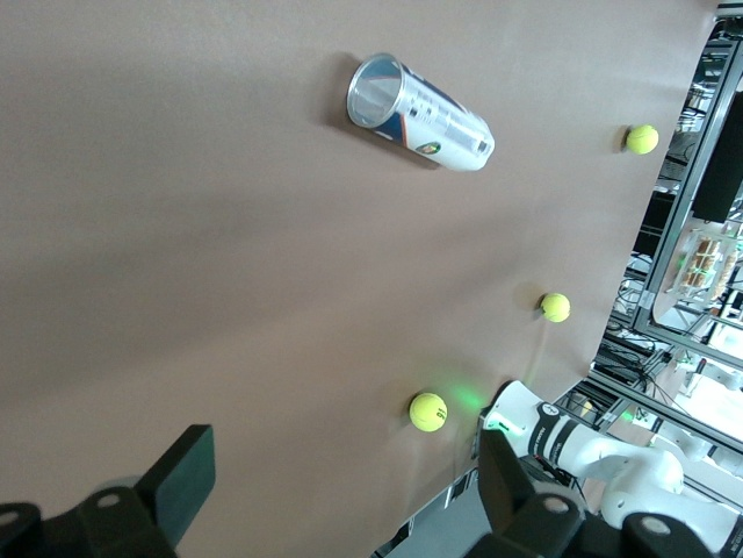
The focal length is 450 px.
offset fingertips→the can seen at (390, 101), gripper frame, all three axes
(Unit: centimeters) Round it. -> right by 3; up by 23; forward by 34
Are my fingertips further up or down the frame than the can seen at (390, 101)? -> down
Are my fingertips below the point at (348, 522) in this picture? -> no
